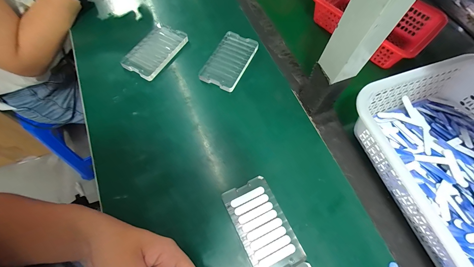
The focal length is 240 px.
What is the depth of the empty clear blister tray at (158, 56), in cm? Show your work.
Opposite edges: (177, 29), (136, 73)
Real size ~ 11.1 cm
Size in the image = sqrt((177 - 136)**2 + (73 - 29)**2) = 60 px
Distance from the camera = focal length * real size / size in the image = 240 * 11.1 / 60 = 44.4 cm
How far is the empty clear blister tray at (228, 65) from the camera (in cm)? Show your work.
Opposite edges: (250, 38), (220, 88)
Real size ~ 10.8 cm
Size in the image = sqrt((250 - 220)**2 + (88 - 38)**2) = 58 px
Distance from the camera = focal length * real size / size in the image = 240 * 10.8 / 58 = 44.7 cm
